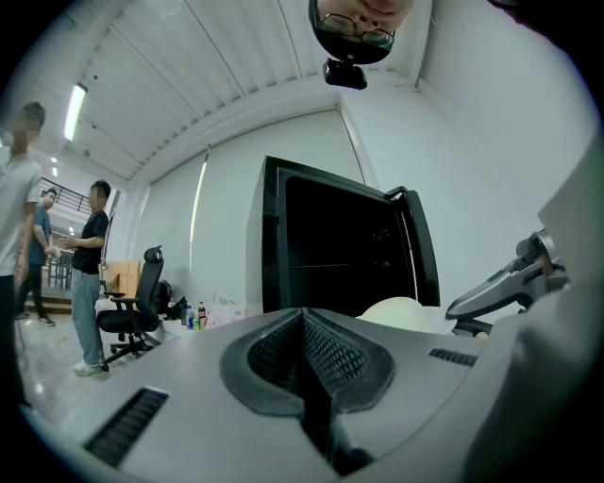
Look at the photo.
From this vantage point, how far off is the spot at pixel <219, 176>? about 60.0 inches
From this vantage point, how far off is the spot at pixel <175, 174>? about 75.1 inches
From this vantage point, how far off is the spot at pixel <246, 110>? about 53.1 inches
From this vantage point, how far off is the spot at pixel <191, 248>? about 54.7 inches
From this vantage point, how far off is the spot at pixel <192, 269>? about 52.1 inches
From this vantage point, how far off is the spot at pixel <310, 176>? about 9.6 inches
